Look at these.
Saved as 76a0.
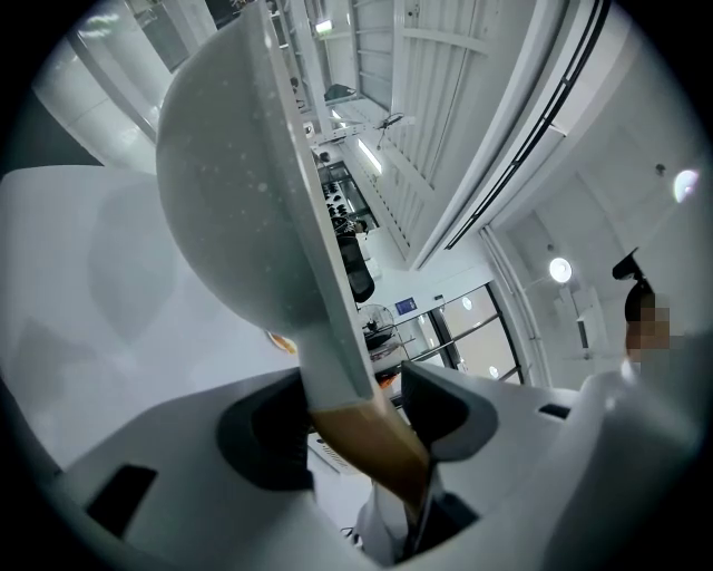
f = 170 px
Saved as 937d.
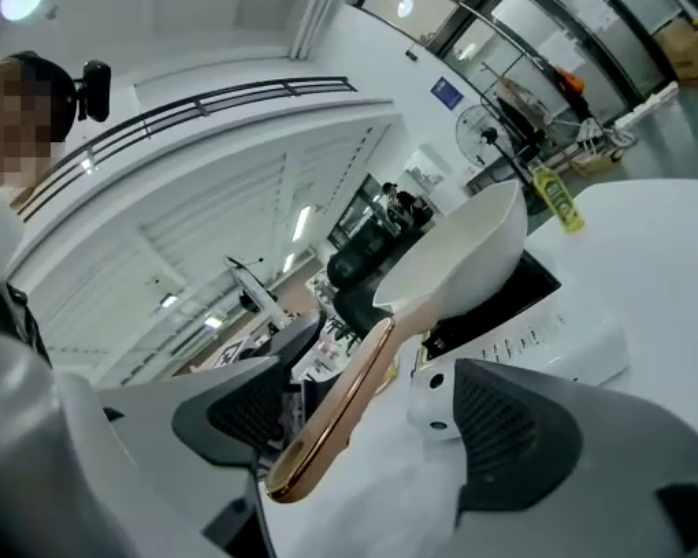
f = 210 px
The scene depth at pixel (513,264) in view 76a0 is 11.5 feet.
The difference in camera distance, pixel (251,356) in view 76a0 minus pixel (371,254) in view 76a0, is -12.4 feet.
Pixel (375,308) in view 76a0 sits 11.8 feet from the camera.
